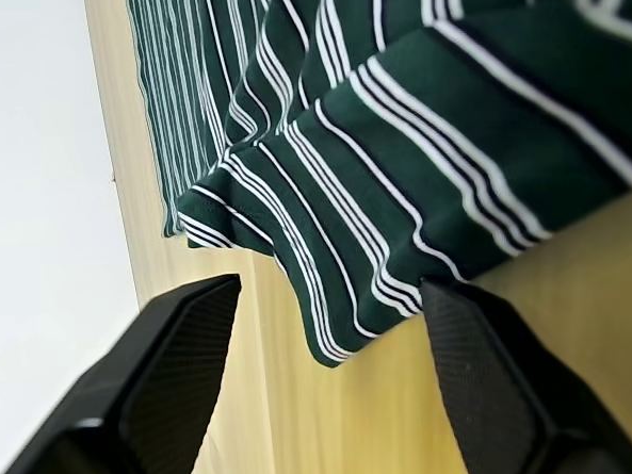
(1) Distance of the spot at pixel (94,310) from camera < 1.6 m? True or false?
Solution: true
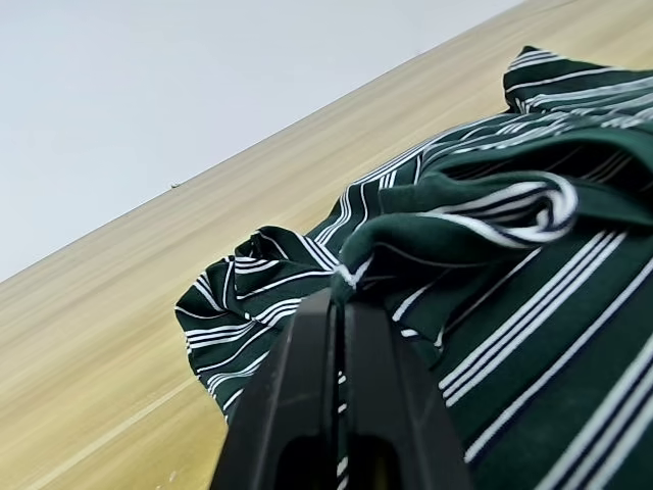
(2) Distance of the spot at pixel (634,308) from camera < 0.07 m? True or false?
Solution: false
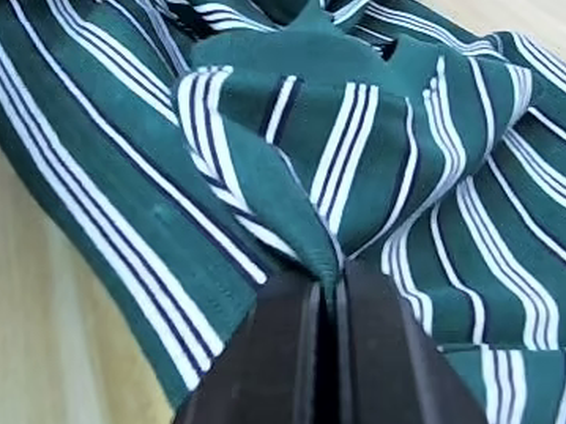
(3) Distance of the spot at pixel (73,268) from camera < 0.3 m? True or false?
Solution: true
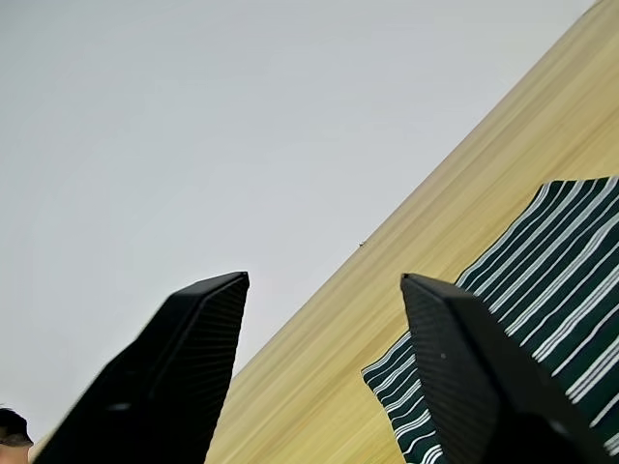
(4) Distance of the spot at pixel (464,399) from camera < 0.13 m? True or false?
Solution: true
